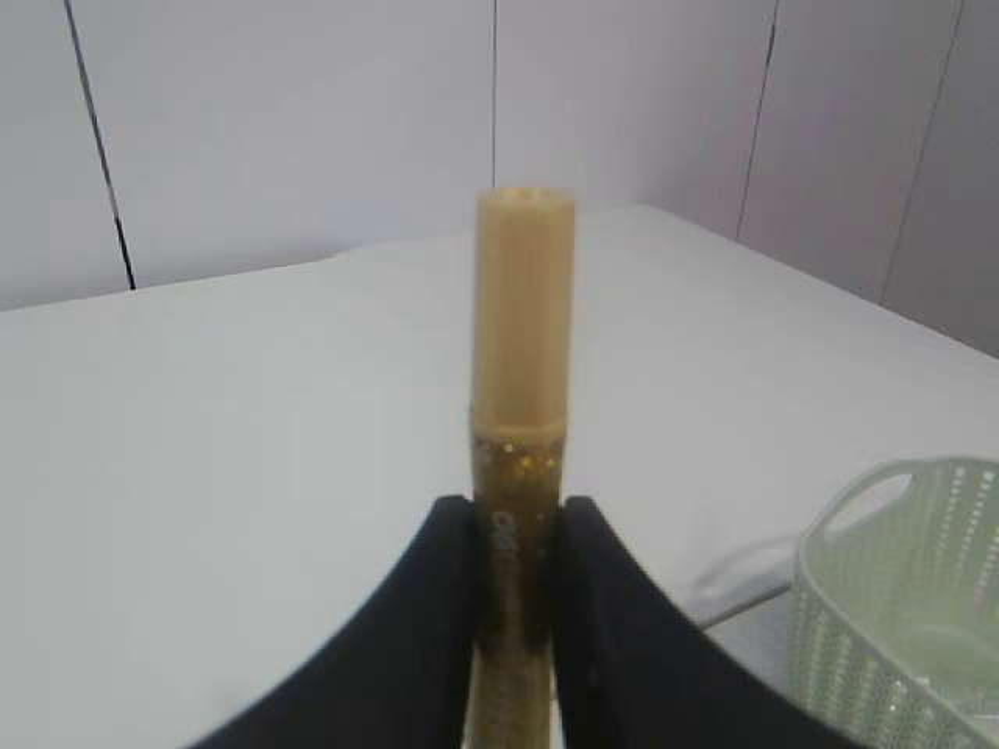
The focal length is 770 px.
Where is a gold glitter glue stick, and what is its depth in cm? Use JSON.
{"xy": [523, 312], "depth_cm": 9.7}
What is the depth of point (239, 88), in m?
0.735
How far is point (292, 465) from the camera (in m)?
0.504
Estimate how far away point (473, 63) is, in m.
0.819
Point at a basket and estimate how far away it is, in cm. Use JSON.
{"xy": [921, 609], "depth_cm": 38.5}
